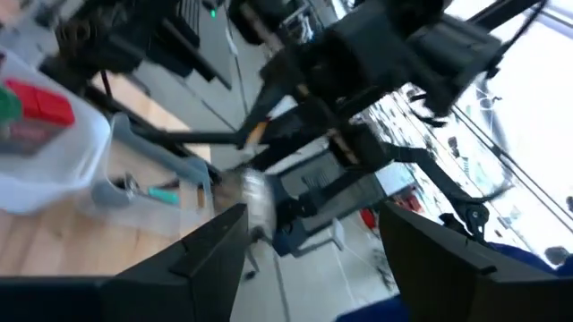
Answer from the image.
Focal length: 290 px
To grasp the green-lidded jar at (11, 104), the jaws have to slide left.
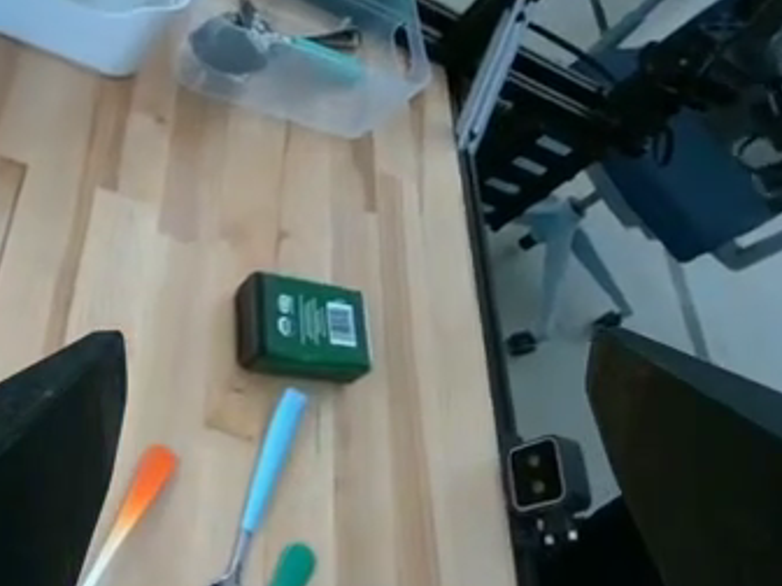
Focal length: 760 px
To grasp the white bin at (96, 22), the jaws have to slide left.
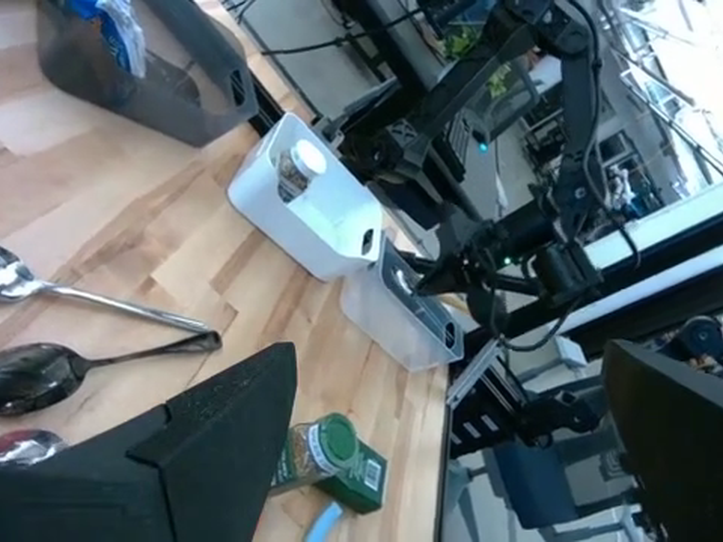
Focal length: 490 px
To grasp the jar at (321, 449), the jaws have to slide left.
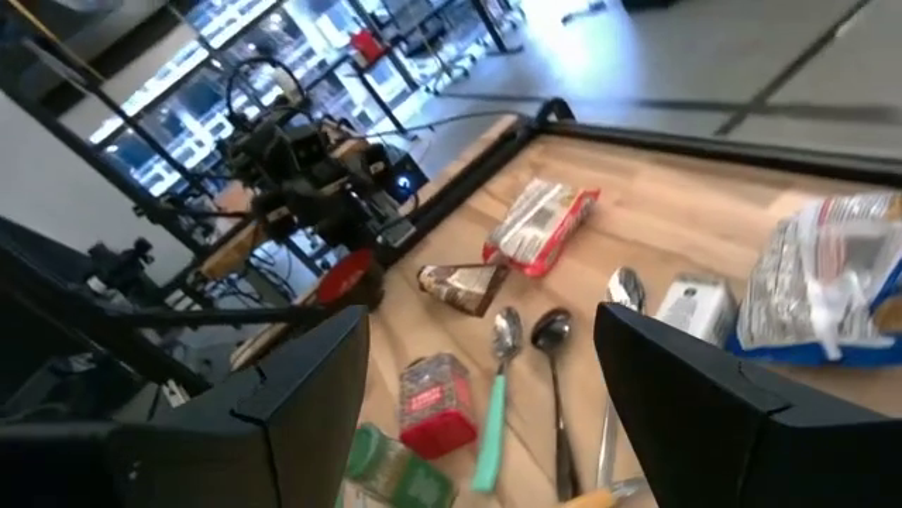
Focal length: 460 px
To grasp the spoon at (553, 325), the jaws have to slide right.
